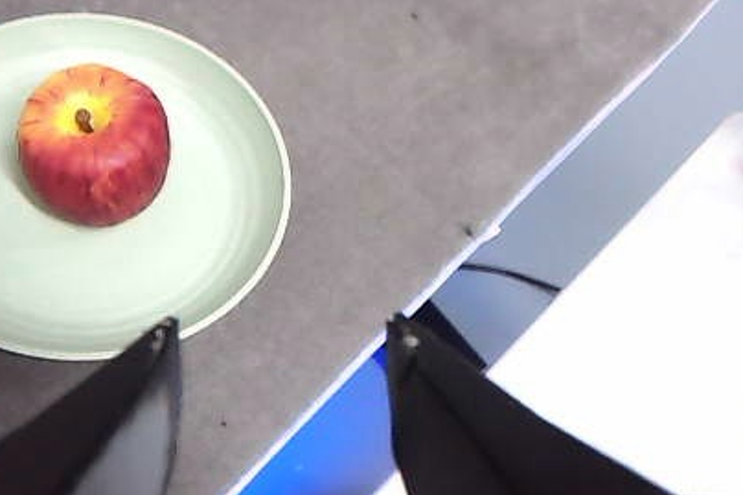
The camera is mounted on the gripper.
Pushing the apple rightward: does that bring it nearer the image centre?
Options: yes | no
yes
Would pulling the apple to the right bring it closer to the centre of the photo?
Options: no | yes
yes
